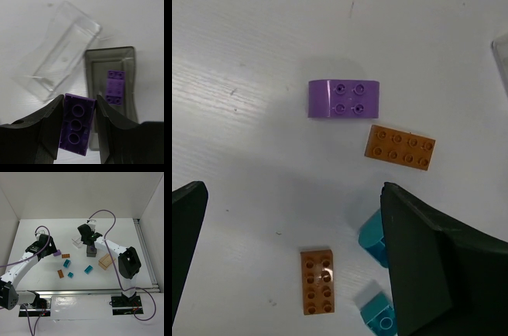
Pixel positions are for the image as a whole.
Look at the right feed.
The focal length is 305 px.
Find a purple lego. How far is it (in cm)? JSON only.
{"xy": [344, 100], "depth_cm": 25.3}
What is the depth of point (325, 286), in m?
0.299
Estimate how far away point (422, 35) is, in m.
0.287
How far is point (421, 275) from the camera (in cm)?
9.2
